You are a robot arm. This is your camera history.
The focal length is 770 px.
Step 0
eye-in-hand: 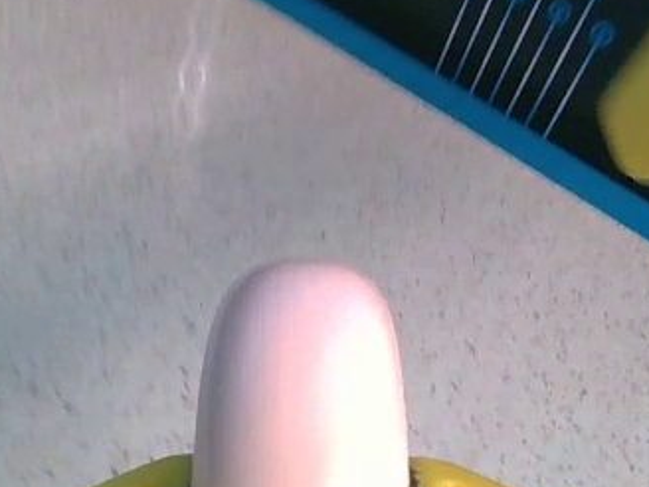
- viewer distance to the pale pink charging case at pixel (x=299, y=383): 0.065 m
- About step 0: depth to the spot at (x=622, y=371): 0.444 m
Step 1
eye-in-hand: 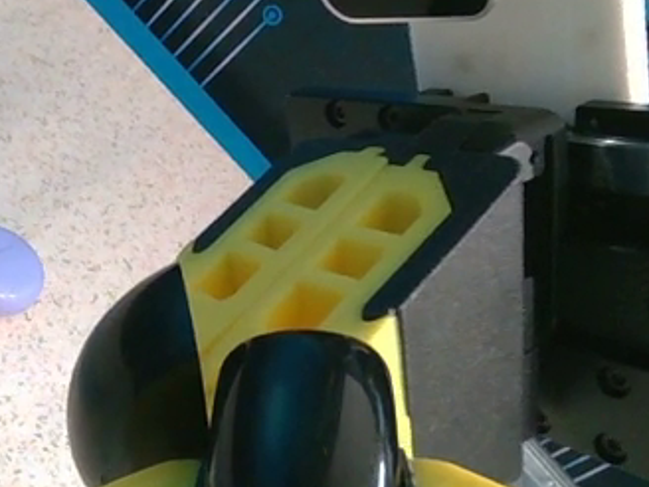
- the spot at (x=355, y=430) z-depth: 0.075 m
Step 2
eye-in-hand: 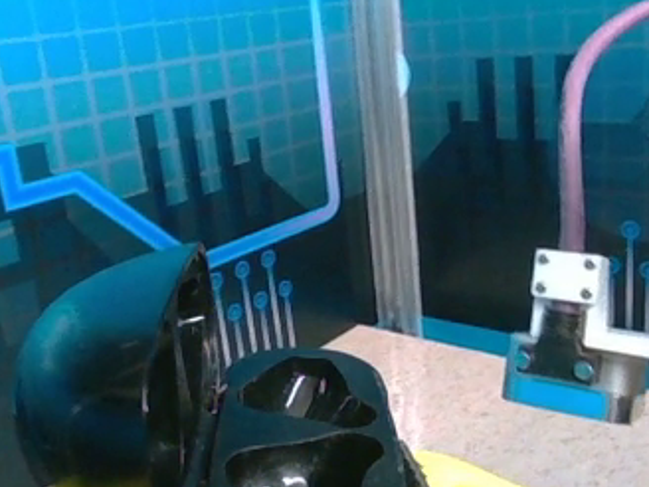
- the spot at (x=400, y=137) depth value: 0.884 m
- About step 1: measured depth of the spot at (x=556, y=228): 0.145 m
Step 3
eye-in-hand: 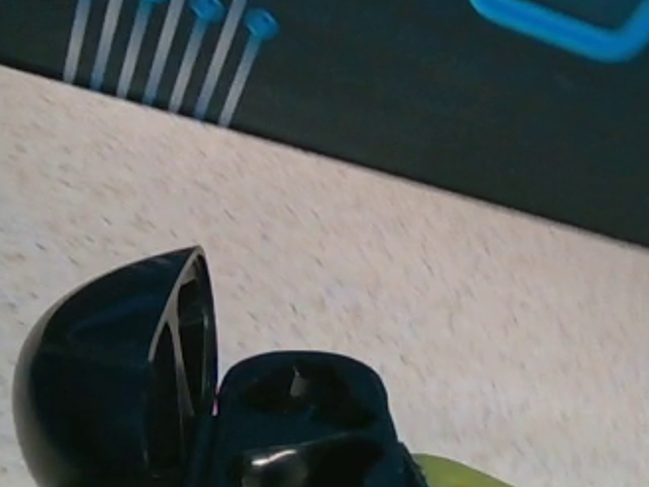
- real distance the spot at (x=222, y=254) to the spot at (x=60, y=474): 0.407 m
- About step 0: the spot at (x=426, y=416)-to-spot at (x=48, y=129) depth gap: 0.081 m
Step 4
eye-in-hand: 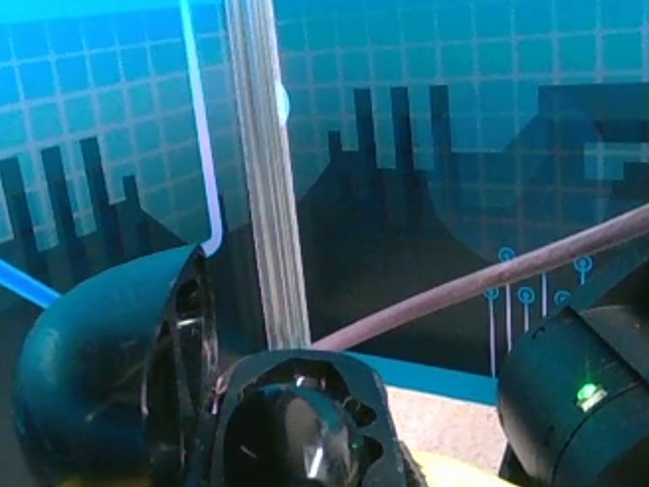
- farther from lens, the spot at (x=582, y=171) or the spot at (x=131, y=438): the spot at (x=582, y=171)
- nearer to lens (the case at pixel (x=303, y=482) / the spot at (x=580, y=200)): the case at pixel (x=303, y=482)
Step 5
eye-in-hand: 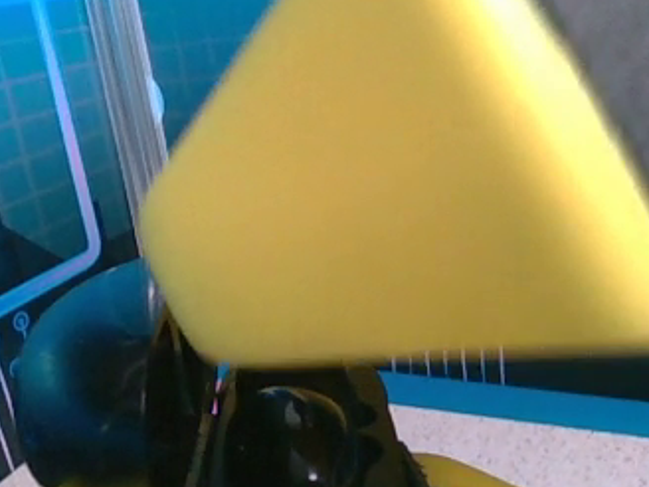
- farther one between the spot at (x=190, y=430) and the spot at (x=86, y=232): the spot at (x=86, y=232)
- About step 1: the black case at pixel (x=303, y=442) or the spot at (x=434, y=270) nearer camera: the black case at pixel (x=303, y=442)
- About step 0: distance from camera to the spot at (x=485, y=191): 0.543 m
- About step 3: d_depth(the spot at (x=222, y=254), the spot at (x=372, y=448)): 0.387 m
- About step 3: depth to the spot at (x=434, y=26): 0.502 m
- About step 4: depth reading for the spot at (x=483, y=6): 0.707 m
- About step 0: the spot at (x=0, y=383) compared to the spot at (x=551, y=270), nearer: the spot at (x=0, y=383)
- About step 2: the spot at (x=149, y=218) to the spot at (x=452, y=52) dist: 0.373 m
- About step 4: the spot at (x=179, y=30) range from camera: 0.773 m
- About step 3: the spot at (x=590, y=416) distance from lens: 0.497 m
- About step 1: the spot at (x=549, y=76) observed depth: 0.157 m
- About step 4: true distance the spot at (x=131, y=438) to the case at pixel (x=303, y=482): 0.016 m
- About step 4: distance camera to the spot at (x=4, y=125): 0.619 m
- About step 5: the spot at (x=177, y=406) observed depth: 0.069 m
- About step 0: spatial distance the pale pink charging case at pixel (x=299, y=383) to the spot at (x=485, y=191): 0.493 m
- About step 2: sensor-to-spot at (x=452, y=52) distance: 0.825 m
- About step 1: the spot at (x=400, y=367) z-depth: 0.109 m
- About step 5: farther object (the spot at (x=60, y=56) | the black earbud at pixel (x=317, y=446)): the spot at (x=60, y=56)
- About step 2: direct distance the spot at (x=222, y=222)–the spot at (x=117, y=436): 0.691 m
